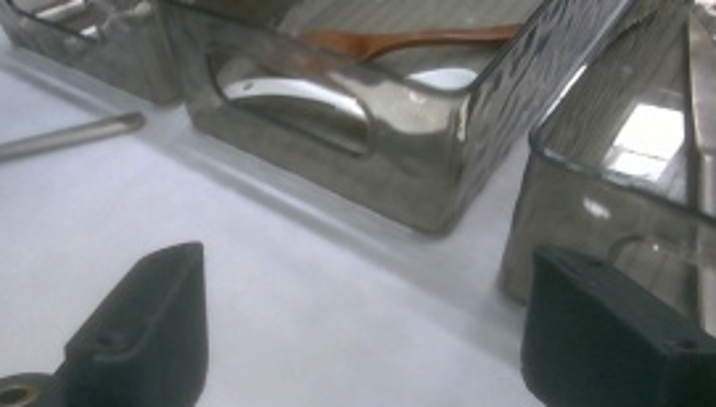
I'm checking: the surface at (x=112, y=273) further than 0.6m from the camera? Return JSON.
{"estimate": false}

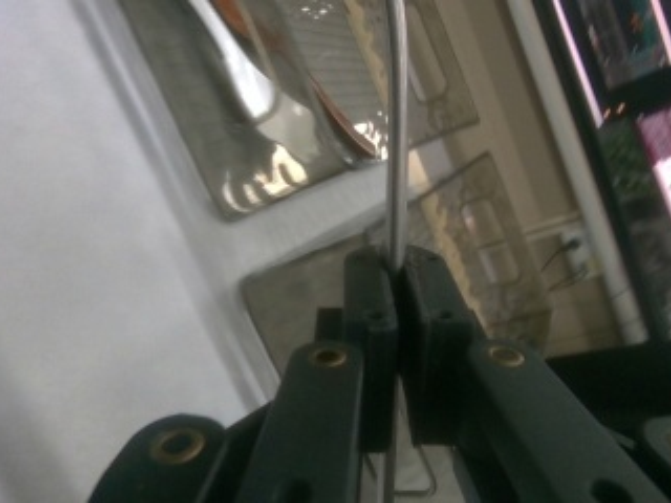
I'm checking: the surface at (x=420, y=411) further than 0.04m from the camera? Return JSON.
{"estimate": true}

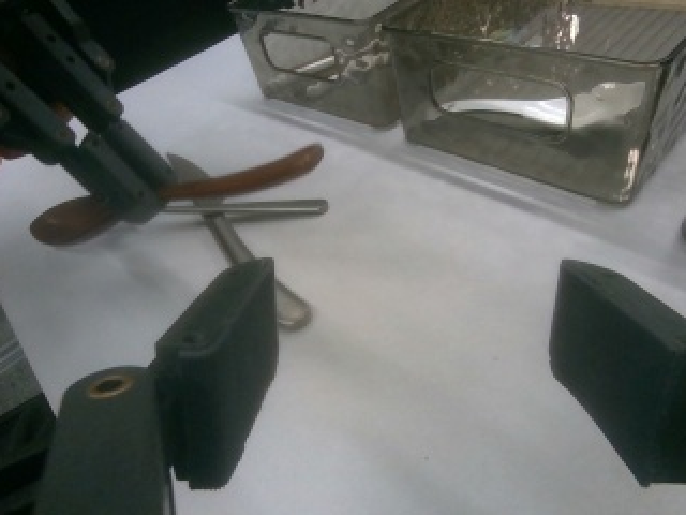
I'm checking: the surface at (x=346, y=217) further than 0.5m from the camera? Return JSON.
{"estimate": false}

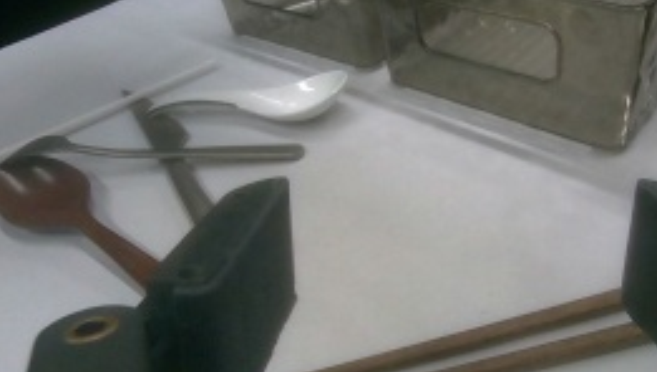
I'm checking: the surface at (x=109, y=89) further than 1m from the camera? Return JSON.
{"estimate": false}

